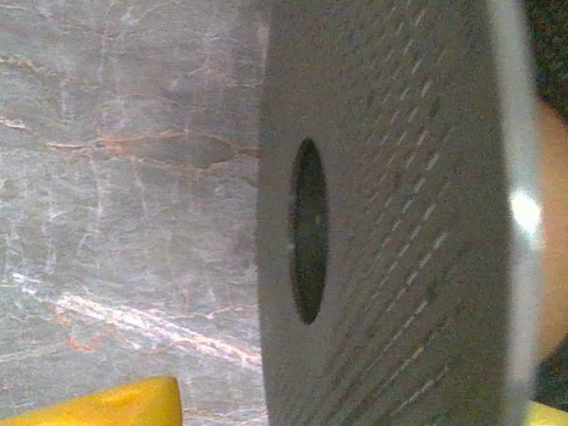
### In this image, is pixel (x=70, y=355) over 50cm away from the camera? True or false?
False

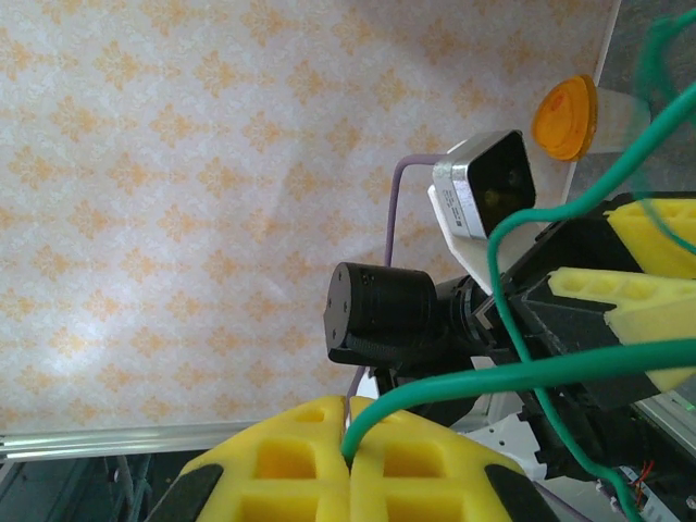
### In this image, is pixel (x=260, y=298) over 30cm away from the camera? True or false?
True

